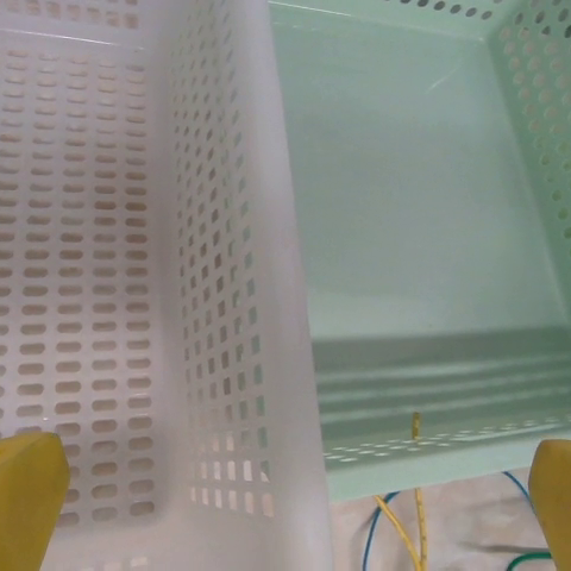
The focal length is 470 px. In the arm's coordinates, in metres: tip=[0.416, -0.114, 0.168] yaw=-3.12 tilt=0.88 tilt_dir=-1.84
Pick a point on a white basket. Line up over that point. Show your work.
White basket: at (43, 238)
Where the gripper would land: (216, 467)
Offset right in the image ~ -0.087 m
Offset up in the image ~ 0.109 m
Image right, in the arm's axes = (cos(yaw), sin(yaw)) = (cos(-3.12), sin(-3.12)) = (-1.000, -0.022)
Image up, in the arm's axes = (-sin(yaw), cos(yaw)) = (0.022, -1.000)
Move = offset right * image right + offset up * image up = -0.087 * (-1.000, -0.022) + 0.109 * (0.022, -1.000) = (0.089, -0.107) m
New position = tip + move = (0.416, -0.114) + (0.089, -0.107) = (0.505, -0.221) m
Distance to move = sqrt(0.089**2 + (-0.107)**2) = 0.139 m
Already lined up (within 0.02 m)? 0.139 >= 0.02, so no
